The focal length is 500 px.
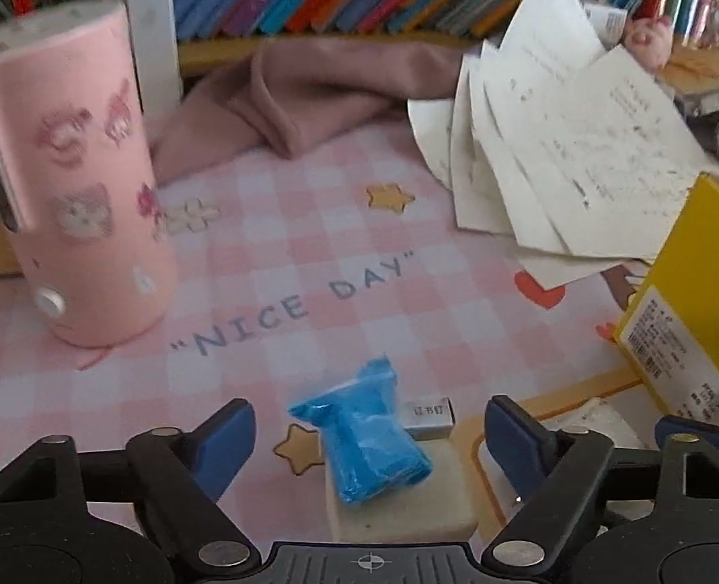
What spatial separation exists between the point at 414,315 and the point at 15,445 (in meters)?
0.229

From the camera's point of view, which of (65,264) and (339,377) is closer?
(65,264)

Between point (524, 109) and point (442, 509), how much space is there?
1.243ft

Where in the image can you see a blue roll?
(368, 430)

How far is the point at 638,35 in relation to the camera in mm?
512

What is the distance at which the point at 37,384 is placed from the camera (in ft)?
0.745

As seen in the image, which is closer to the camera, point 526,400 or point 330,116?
point 526,400

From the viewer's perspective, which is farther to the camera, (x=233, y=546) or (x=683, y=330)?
(x=683, y=330)

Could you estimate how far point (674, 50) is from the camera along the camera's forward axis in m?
0.568

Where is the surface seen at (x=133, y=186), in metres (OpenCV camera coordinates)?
(-0.104, -0.048, 0.212)

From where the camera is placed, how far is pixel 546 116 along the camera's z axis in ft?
1.427

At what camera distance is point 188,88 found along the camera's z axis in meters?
0.463

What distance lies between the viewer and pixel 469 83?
416 mm

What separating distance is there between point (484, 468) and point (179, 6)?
20.41 inches

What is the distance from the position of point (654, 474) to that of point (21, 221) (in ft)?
0.774

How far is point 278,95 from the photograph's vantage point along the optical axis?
40.4 centimetres

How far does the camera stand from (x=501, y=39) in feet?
1.455

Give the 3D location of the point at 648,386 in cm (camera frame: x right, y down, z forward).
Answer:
(16.5, 5.5, 25.0)
